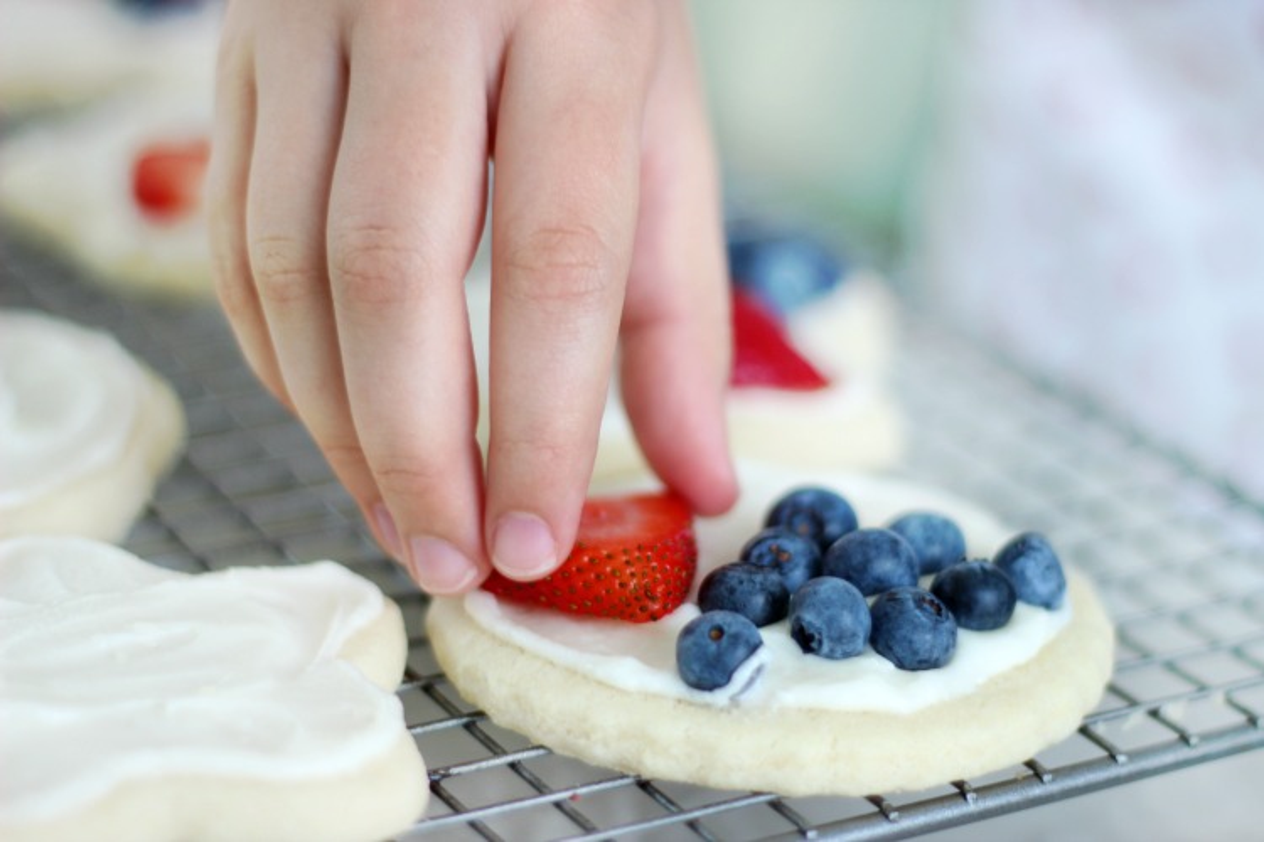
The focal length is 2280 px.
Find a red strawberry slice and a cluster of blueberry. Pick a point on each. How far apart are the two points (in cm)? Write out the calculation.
Red strawberry slice: at (619, 561), depth: about 28.7 cm
Cluster of blueberry: at (858, 590), depth: about 28.9 cm
Offset in the image plane: about 3.1 cm
Depth offset = 28.9 - 28.7 = 0.2 cm
Straight-line distance = sqrt(offset in the image plane^2 + depth offset^2) = sqrt(3.1^2 + 0.2^2) = 3.1 cm
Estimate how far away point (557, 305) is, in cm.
26.3
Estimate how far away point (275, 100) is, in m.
0.274
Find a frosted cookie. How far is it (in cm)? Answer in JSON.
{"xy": [781, 681], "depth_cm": 27.9}
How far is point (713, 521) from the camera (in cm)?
32.1
